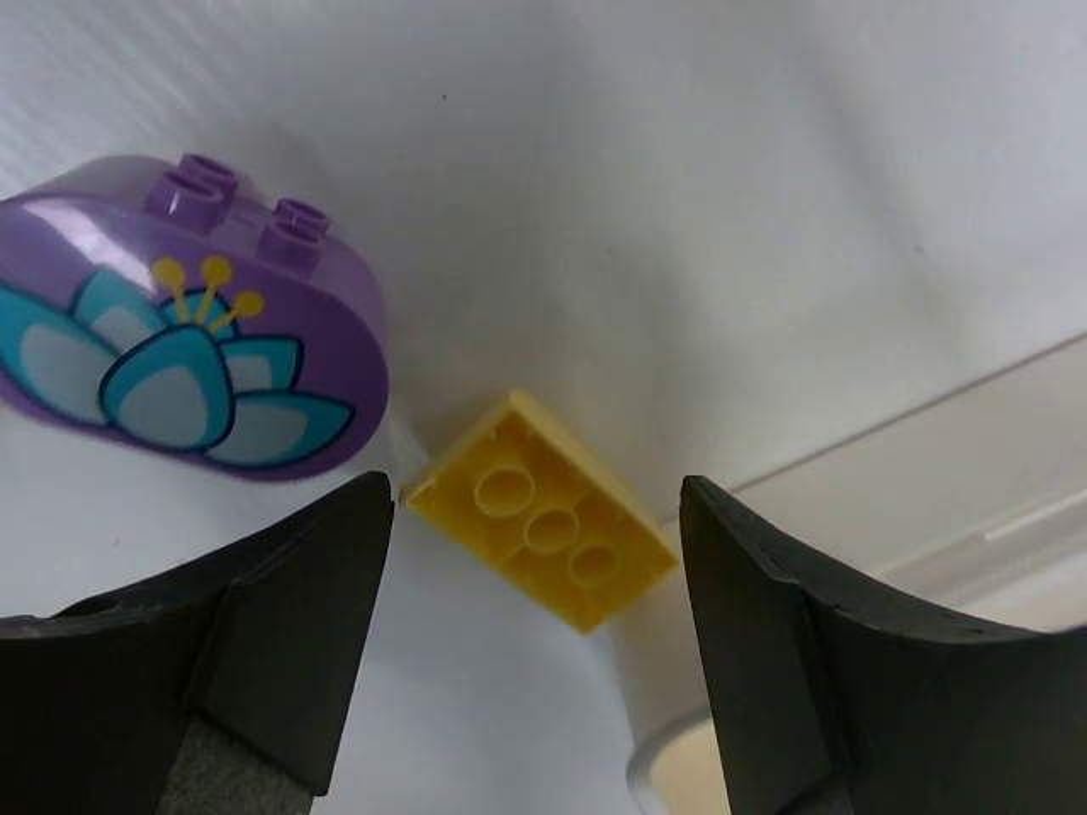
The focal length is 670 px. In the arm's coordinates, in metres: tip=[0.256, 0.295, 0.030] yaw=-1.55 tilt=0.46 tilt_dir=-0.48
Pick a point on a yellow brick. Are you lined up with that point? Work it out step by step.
Yellow brick: pixel (542, 532)
Spot straight below the gripper: (532, 488)
Gap right in the image ≈ 0.002 m
Gap up in the image ≈ -0.010 m
Image right, in the arm's axes = (cos(yaw), sin(yaw)) = (cos(-1.55), sin(-1.55)) = (0.021, -1.000)
Image up, in the arm's axes = (-sin(yaw), cos(yaw)) = (1.000, 0.021)
Move = gap right × image right + gap up × image up = 0.002 × (0.021, -1.000) + (-0.010) × (1.000, 0.021) = (-0.010, -0.002) m
Target = tip + move = (0.256, 0.295) + (-0.010, -0.002) = (0.246, 0.293) m
Distance to move = √((-0.010)² + (-0.002)²) = 0.010 m
Lined up (within 0.02 m)? 0.010 < 0.02, so yes
